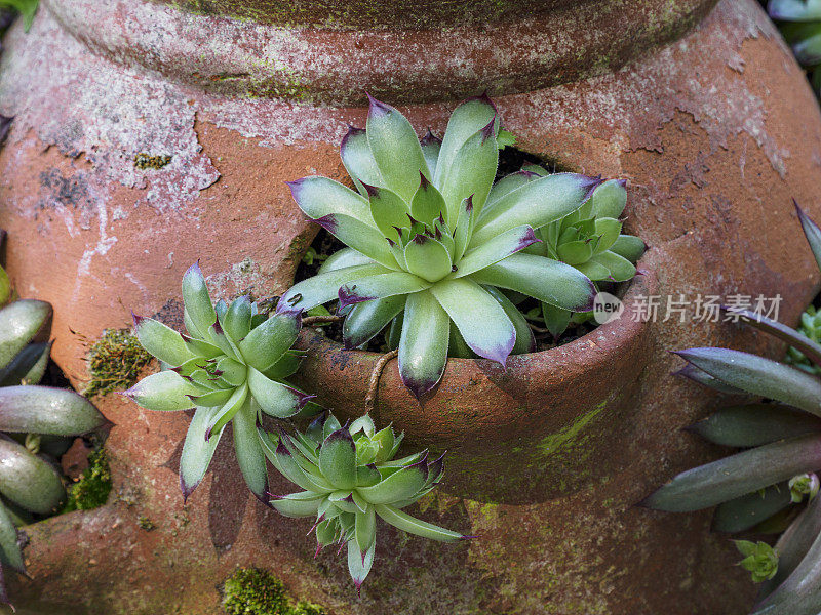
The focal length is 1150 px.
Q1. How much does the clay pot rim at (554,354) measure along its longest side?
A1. 4.1 inches.

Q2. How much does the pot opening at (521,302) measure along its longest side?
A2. 4.3 inches.

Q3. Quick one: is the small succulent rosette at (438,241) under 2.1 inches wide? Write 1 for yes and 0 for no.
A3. 0

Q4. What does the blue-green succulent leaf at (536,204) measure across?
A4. 0.5 inches.

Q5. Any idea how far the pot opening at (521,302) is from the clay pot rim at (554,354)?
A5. 1.7 inches.

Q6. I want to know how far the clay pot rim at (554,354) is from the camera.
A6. 13.3 inches.

